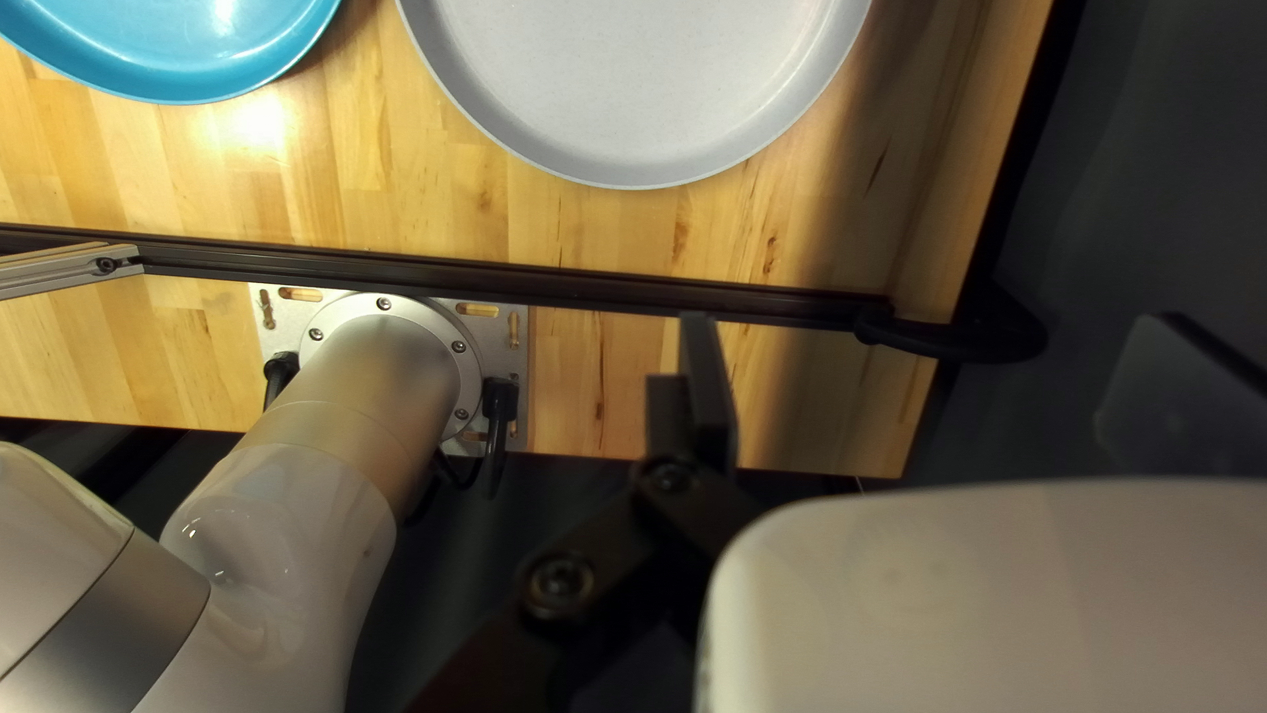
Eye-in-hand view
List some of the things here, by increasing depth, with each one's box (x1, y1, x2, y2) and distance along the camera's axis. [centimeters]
- blue round plate: [0, 0, 339, 104]; 39.6 cm
- gray round plate: [397, 0, 870, 189]; 40.0 cm

